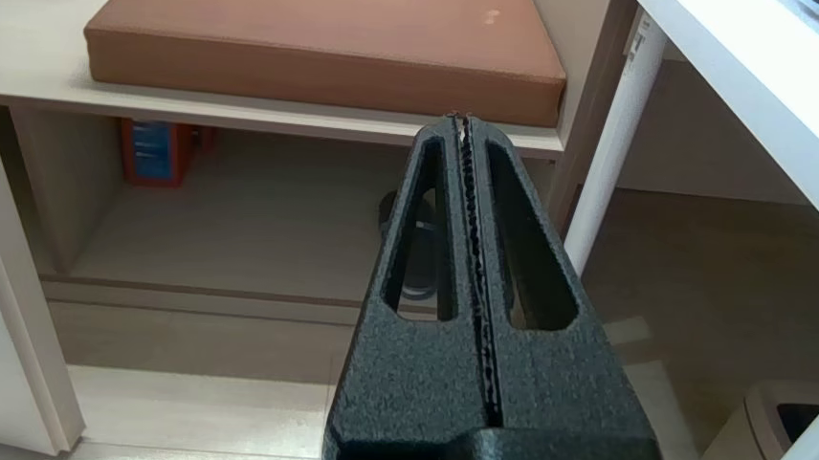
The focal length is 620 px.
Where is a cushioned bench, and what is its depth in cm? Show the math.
Pixel: (324, 24)
Edges: (104, 5), (556, 51)
Apparent span = √((556 - 104)² + (51 - 5)²) = 454 px
Physical span ≈ 66.8 cm
Depth = focal length × physical span / apparent span = 620 × 66.8 / 454 = 91.2 cm
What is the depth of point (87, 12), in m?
1.052
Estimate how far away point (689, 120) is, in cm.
141.1
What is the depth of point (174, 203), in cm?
120.9
